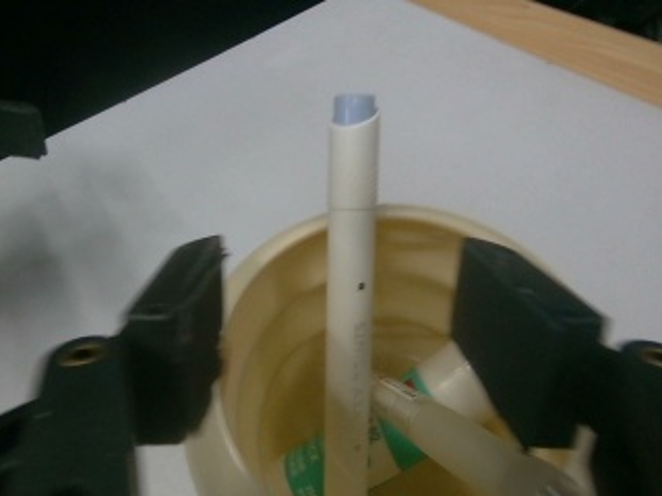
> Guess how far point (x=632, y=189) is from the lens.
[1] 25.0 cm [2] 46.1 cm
1
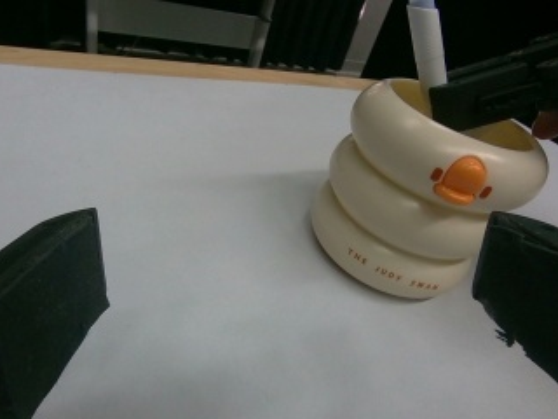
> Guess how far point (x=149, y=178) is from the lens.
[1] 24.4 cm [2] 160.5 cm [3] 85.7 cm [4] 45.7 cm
1
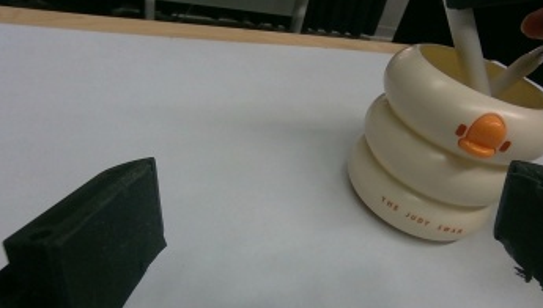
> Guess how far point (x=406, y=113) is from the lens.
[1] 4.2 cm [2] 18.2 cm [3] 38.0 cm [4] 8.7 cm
2
